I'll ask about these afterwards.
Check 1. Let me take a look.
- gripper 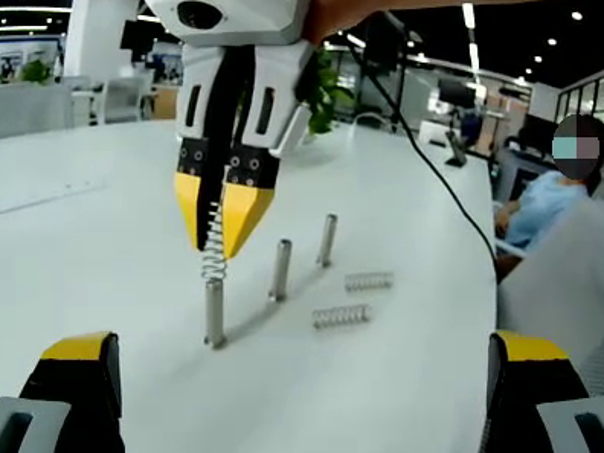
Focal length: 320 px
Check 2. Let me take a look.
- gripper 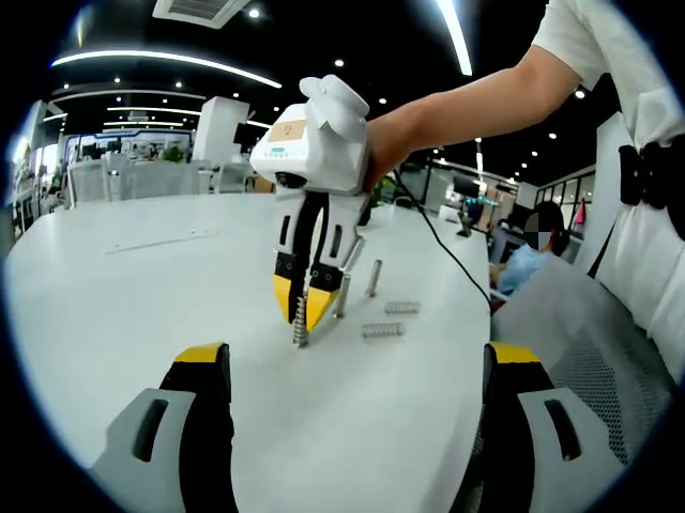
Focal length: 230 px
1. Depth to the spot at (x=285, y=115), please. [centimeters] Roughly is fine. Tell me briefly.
Looks like 12 cm.
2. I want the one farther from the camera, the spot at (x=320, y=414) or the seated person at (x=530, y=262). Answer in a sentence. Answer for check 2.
The seated person at (x=530, y=262) lies farther out.
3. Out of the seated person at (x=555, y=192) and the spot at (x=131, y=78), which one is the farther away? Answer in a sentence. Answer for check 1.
That would be the spot at (x=131, y=78).
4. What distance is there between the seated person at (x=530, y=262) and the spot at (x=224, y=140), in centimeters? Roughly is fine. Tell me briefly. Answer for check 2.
approx 622 cm
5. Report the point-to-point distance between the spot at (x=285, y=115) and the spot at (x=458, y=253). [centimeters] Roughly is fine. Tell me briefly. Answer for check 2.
Around 78 cm.
